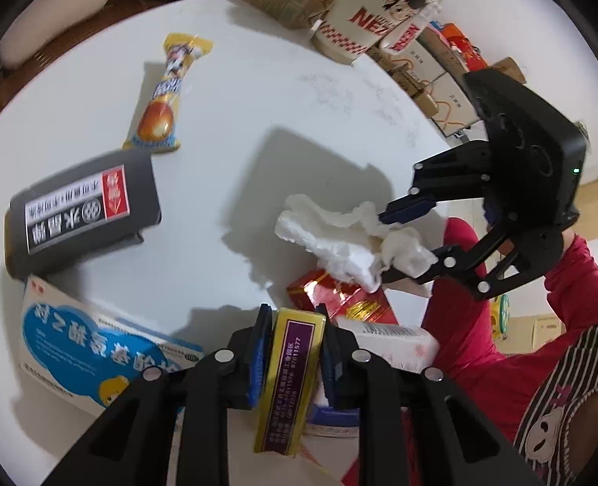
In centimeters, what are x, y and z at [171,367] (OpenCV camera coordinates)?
(-6.9, 6.8, 10.4)

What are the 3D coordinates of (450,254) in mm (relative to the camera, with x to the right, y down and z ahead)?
(102, 7, 137)

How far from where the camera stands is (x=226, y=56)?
16.3 centimetres

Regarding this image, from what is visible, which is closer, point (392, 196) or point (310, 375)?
point (310, 375)

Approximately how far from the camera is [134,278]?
107 millimetres

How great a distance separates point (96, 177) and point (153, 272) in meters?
0.061

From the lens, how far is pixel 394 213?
16.3cm

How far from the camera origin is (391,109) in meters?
0.268

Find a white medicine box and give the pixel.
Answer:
(396,339)

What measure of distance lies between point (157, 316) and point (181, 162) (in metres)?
0.094

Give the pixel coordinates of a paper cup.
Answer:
(357, 28)

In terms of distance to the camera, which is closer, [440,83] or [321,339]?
[321,339]

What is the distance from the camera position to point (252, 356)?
0.076 meters

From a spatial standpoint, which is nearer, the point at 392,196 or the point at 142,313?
the point at 142,313

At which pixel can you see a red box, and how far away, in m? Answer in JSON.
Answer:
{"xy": [342, 300], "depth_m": 0.146}

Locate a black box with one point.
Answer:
(85, 207)

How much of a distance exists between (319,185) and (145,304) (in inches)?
5.69

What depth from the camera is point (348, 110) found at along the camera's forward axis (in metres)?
0.219

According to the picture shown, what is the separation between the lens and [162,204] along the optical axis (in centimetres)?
12.2

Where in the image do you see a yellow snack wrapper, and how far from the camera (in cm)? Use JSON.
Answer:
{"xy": [166, 102], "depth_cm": 11.0}

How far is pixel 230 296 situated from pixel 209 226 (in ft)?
0.141

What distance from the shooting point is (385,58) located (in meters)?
1.376
